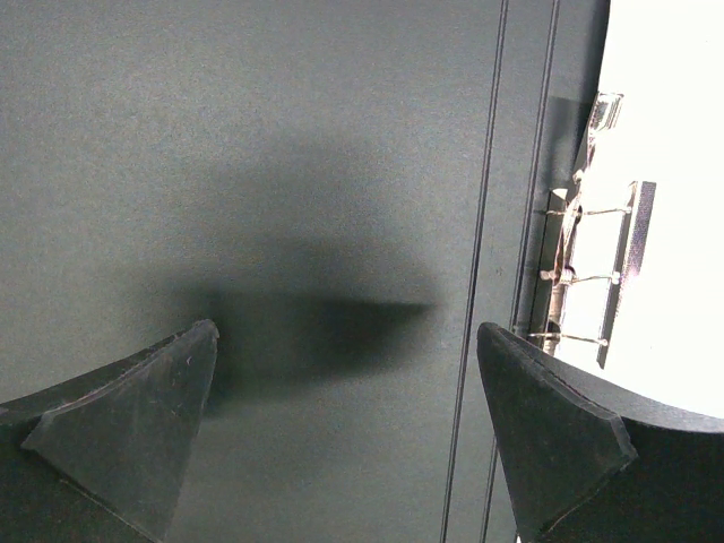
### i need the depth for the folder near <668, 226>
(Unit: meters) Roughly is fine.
around 0.18 m

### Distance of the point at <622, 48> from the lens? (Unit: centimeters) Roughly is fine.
around 16 cm

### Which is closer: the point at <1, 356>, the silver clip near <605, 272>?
the point at <1, 356>

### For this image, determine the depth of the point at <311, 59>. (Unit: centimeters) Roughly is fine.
around 14 cm

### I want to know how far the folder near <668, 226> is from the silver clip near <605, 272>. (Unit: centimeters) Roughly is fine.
around 4 cm

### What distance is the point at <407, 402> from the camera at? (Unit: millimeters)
around 175 mm

